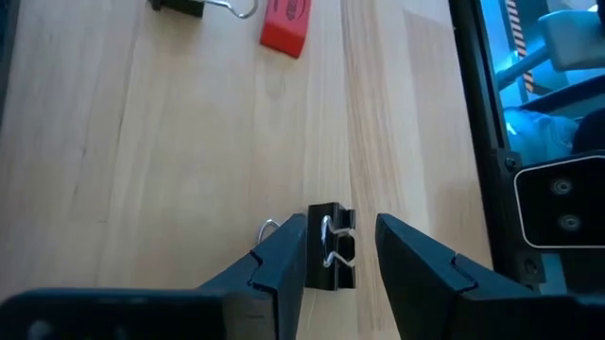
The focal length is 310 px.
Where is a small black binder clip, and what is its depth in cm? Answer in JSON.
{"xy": [331, 227], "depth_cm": 12.0}
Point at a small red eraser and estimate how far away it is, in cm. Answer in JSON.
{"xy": [286, 15], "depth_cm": 14.3}
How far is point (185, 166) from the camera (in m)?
0.115
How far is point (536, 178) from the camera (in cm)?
16.0
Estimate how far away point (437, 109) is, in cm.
18.5
